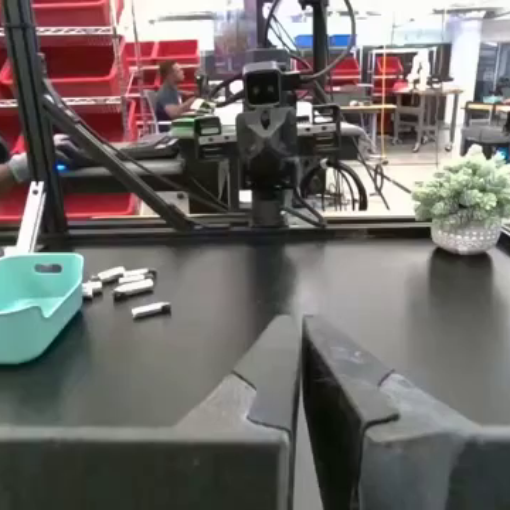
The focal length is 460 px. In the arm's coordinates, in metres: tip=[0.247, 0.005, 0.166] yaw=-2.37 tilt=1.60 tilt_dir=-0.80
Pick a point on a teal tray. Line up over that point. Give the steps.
Teal tray: pixel (0, 313)
Spot straight below the gripper: below the picture
Gap right in the picture ~ -0.231 m
Gap up in the picture ~ 0.263 m
Picture right, in the arm's axes = (cos(yaw), sin(yaw)) = (cos(-2.37), sin(-2.37)) = (-0.717, -0.697)
Picture up, in the arm's axes = (-sin(yaw), cos(yaw)) = (0.697, -0.717)
Move = gap right * picture right + gap up * picture up = -0.231 * (-0.717, -0.697) + 0.263 * (0.697, -0.717) = (0.349, -0.028) m
Goal = tip + move = (0.247, 0.005) + (0.349, -0.028) = (0.596, -0.023) m
Distance to move = sqrt(0.349**2 + (-0.028)**2) = 0.350 m
Lined up to begin with (within 0.02 m)? 0.350 >= 0.02, so no
